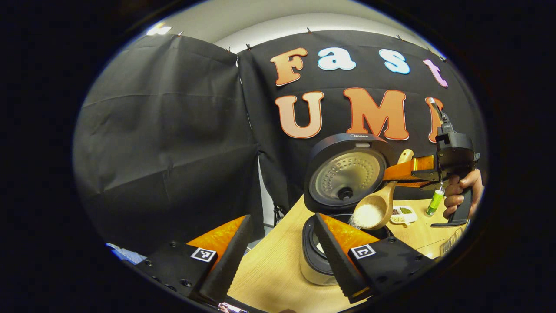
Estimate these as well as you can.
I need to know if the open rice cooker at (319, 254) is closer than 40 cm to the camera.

yes

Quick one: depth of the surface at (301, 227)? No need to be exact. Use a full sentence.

The surface at (301, 227) has a depth from the camera of 51 cm.

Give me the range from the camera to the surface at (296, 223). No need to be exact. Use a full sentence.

From the lens, the surface at (296, 223) is about 54 cm away.

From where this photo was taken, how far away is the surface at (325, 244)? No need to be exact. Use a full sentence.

Relative to the camera, the surface at (325, 244) sits at a depth of 9 cm.

